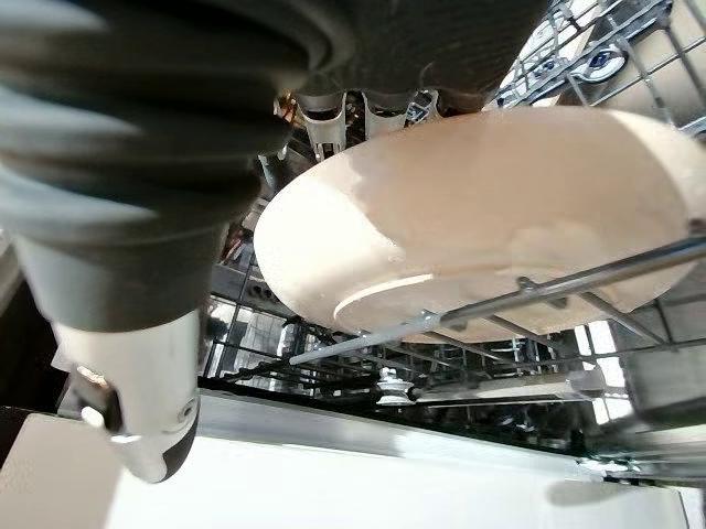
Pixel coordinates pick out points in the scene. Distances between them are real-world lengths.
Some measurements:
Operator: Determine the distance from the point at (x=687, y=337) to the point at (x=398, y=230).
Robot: Estimated: 208 mm.
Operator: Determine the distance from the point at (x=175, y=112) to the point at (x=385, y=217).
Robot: Estimated: 61 mm.
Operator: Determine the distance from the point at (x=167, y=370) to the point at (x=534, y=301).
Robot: Estimated: 88 mm.
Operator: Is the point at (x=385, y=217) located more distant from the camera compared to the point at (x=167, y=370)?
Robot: yes
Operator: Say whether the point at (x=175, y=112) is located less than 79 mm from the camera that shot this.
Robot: yes
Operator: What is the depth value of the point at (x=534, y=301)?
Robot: 89 mm, roughly.
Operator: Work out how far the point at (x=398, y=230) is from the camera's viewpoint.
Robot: That's 94 mm.
